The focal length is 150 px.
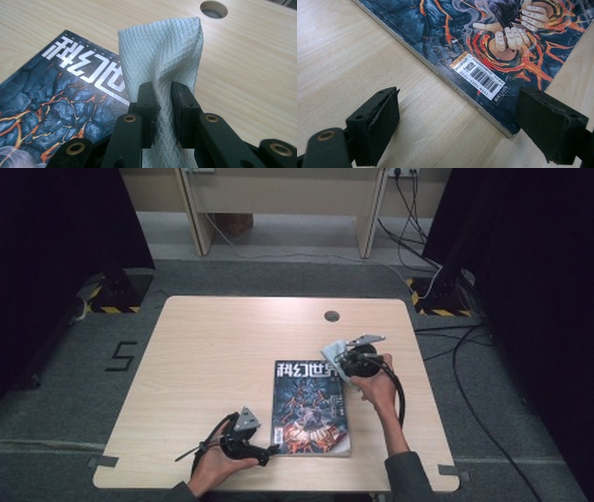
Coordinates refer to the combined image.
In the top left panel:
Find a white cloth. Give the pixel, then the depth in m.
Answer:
[162,52], 0.104 m

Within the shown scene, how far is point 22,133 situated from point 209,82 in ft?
0.741

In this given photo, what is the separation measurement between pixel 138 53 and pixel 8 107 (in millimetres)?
163

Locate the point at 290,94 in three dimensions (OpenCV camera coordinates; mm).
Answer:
(190, 15, 202)

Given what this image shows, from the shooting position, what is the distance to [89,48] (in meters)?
0.214

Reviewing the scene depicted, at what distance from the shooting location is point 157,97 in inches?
3.63

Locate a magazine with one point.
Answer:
(52, 105)

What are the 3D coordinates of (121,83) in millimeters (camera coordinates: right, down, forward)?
(-33, 0, 189)

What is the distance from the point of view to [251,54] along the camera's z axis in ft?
0.756

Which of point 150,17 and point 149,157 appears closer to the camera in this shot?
point 149,157

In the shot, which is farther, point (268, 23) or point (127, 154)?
point (268, 23)

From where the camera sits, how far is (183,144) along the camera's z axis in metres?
0.079

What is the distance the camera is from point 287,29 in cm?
25.8

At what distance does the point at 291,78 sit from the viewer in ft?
0.702

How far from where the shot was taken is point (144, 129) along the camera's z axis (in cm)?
7.7

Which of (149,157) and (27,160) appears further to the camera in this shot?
(27,160)

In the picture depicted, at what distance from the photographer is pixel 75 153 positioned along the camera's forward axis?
5.4 centimetres

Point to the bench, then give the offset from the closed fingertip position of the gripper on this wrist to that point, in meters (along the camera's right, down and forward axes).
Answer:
[245, 63], offset (0.134, -0.037, 0.110)

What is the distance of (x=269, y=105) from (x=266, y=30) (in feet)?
0.460

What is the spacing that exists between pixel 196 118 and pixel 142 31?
8.4 cm
